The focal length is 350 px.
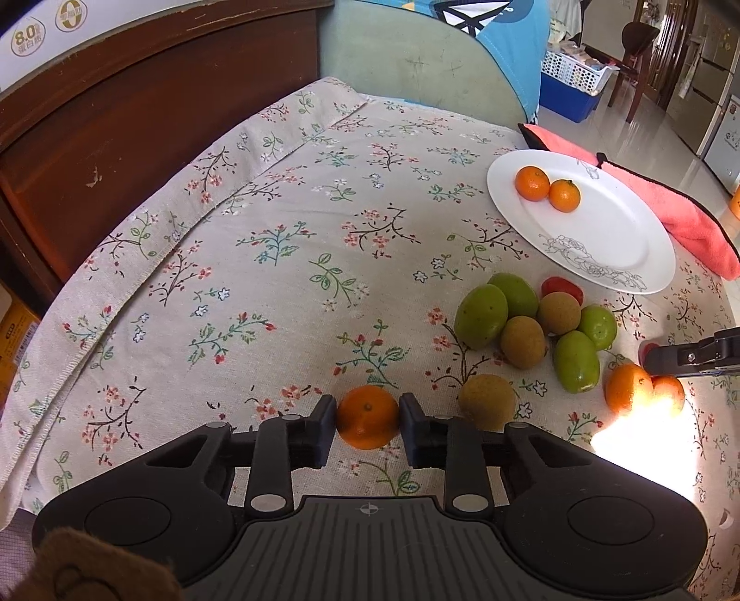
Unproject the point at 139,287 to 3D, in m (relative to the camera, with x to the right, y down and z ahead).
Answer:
(-0.172, -0.024, 0.216)

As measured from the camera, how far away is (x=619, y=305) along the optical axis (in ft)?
0.704

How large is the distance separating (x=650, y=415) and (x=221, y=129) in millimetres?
429

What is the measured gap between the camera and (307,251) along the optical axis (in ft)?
0.755

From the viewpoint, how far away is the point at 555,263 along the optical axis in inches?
9.25

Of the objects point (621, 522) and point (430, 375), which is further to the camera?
point (430, 375)

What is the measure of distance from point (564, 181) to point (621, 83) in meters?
2.715

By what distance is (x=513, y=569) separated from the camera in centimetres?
4.2

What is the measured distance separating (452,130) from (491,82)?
0.328ft

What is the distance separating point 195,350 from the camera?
18.6cm

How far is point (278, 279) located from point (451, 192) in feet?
0.560

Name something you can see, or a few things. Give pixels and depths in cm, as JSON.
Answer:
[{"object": "floral cloth", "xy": [277, 241], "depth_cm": 23.7}, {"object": "small orange", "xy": [367, 423], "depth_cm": 13.6}]

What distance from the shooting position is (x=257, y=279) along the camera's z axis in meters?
0.217

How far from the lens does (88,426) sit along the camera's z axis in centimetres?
15.0

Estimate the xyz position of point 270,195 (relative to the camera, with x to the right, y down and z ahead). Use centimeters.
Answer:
(-8.6, -10.6, 27.4)

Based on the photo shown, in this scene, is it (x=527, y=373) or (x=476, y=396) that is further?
(x=527, y=373)

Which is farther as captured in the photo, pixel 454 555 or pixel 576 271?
pixel 576 271

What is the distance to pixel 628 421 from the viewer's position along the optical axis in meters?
0.165
